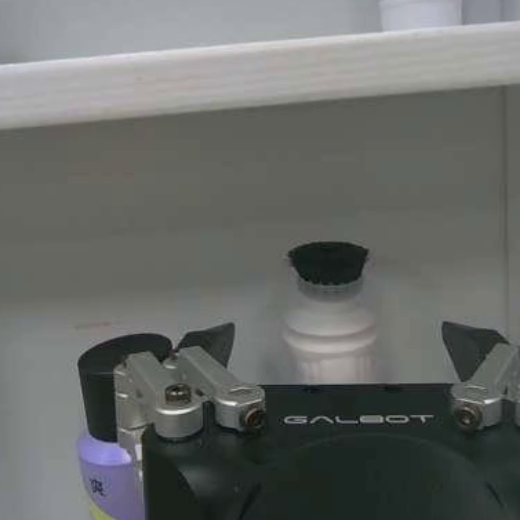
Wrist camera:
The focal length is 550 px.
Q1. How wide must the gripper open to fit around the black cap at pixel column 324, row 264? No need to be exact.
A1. 3cm

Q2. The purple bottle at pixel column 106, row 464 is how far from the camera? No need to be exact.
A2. 19cm

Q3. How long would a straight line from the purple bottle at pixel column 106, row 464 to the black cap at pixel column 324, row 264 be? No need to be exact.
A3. 11cm

